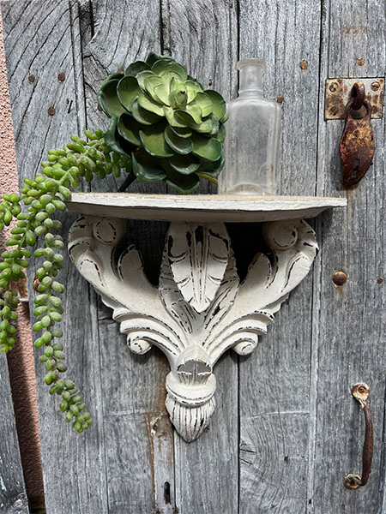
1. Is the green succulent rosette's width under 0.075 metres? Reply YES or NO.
NO
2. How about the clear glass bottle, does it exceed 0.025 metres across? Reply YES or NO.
YES
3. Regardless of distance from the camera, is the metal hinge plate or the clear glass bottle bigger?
the clear glass bottle
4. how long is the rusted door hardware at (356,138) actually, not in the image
approx. 0.105 metres
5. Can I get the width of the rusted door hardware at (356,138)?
approx. 0.032 metres
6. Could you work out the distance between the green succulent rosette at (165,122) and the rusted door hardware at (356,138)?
approx. 0.201 metres
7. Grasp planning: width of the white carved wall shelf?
approx. 0.242 metres
